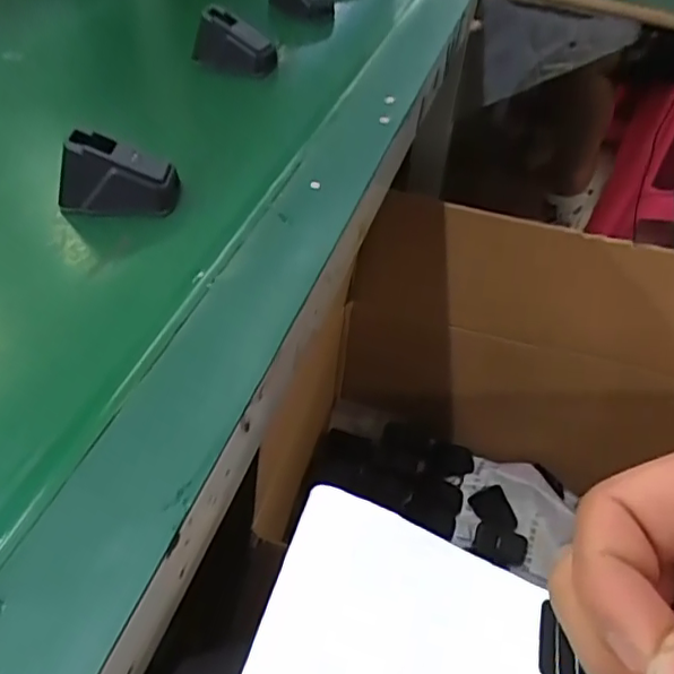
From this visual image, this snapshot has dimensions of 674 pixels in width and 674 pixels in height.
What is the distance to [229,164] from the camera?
43.43 inches

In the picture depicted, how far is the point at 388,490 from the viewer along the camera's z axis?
97.8 cm

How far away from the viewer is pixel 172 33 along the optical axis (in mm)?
913

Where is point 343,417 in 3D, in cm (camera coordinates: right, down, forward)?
(1.0, 12.9, 101.6)

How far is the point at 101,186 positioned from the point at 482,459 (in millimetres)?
711

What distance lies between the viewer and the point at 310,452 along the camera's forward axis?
2.930 ft

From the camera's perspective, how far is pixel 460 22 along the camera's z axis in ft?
2.617

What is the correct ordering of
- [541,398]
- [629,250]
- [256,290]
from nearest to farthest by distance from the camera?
[256,290] < [629,250] < [541,398]

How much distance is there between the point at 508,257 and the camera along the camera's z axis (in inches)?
28.34

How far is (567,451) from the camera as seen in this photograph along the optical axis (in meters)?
0.897

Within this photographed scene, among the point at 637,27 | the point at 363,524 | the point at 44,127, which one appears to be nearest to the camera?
the point at 363,524

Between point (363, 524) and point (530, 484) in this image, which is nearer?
point (363, 524)

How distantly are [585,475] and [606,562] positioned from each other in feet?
2.756

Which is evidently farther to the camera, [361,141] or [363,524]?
[361,141]

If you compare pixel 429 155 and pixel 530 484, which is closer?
pixel 530 484

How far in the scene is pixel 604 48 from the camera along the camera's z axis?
0.812 m

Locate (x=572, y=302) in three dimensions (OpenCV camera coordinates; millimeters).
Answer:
(271, -40, 732)

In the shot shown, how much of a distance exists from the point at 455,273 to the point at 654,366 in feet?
0.864

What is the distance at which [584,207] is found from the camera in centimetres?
147.8

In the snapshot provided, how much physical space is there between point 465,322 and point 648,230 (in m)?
1.005

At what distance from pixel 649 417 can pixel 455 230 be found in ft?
1.185

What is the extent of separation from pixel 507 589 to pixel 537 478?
2.092ft

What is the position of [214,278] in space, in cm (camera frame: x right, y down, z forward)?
(-6.8, -3.2, 35.4)
